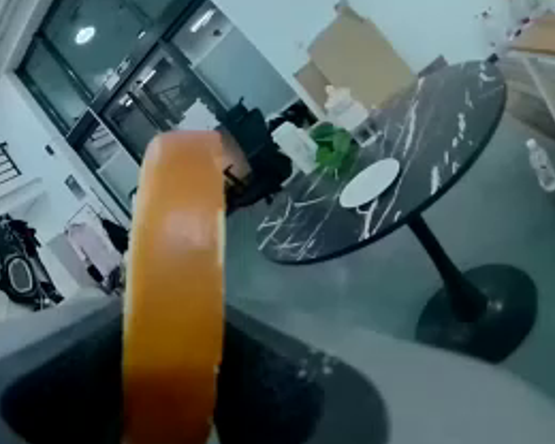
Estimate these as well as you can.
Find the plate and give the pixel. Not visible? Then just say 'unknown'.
(372,180)
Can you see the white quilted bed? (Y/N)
N
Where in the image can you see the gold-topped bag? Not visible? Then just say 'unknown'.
unknown
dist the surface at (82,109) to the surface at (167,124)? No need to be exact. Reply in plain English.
Approximately 1.6 metres.
